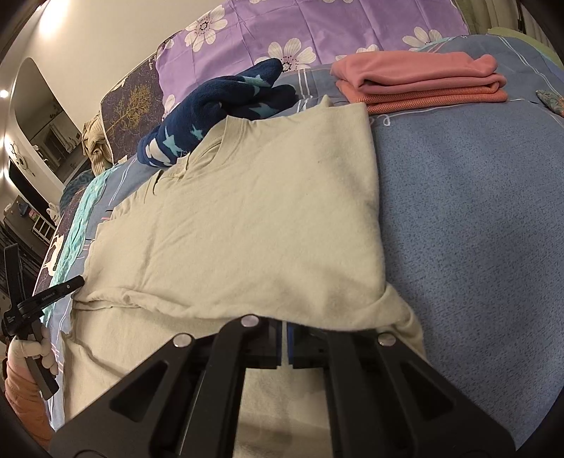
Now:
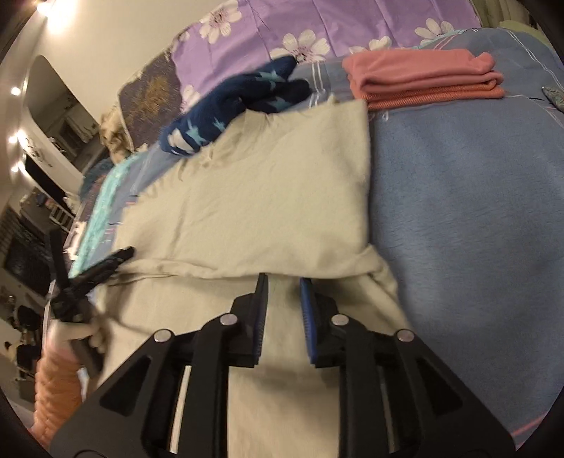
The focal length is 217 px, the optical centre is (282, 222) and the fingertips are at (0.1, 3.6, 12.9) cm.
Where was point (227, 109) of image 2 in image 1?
[205, 115]
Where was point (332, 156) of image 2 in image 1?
[331, 167]
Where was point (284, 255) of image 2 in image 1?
[275, 292]
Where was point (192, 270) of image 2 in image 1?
[161, 305]
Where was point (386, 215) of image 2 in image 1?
[401, 241]
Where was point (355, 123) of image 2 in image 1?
[355, 128]
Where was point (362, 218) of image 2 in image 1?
[377, 249]
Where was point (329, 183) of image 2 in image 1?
[329, 201]
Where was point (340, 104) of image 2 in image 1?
[335, 107]
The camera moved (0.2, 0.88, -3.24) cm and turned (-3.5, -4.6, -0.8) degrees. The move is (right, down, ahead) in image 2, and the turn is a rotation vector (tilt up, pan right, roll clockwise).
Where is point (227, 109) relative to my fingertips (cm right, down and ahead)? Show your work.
Match in image 1: (205, 115)
Lens distortion: too large to triangulate
Depth by eye ≈ 27.5 cm
Right of the camera ≈ -8.0 cm
Down from the camera ≈ -16.4 cm
From the fingertips = (right, down, depth) - fingertips = (-8.0, -16.4, 27.5) - (0.1, 3.6, 12.9) = (-8.1, -20.0, 14.6) cm
Between the fingers? no
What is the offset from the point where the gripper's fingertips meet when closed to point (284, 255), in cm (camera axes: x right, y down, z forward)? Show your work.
Match in image 1: (275, 292)
Lens distortion: too large to triangulate
Depth by eye ≈ 13.4 cm
Right of the camera = (x - centre x) · depth / focal length = (284 - 282) · 13.4 / 217 = 0.1 cm
Down from the camera = (y - centre y) · depth / focal length = (255 - 222) · 13.4 / 217 = 2.0 cm
From the fingertips = (right, down, depth) - fingertips = (0.1, 2.0, 13.4) - (0.1, 3.6, 12.9) = (0.0, -1.6, 0.5) cm
Between the fingers? maybe
